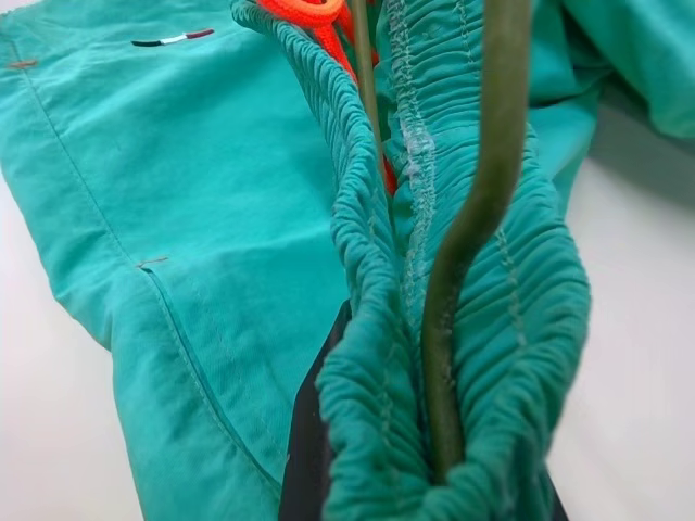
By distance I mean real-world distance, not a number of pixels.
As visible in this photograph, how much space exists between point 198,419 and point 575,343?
0.299 feet

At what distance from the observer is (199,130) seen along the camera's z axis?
0.594ft

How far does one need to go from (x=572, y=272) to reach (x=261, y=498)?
8.7cm

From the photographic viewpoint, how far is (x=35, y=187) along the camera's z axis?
0.543ft

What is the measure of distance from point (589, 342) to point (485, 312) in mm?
119

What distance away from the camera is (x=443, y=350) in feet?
0.21

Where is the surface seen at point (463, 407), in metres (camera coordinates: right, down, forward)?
(0.018, 0.022, 0.064)

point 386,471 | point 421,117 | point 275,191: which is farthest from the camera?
point 275,191

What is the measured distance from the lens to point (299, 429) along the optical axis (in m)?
0.06

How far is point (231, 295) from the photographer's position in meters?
0.13

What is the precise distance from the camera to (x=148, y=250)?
14.9 centimetres

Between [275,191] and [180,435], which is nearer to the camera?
[180,435]

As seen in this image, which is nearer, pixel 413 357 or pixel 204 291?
pixel 413 357

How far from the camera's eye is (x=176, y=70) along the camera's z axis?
189mm

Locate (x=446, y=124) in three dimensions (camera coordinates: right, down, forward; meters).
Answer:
(0.024, -0.032, 0.099)

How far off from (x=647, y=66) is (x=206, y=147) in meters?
0.17

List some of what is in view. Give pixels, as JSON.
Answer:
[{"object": "wire hanger", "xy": [479, 206]}]

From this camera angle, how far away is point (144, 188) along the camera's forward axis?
0.17m
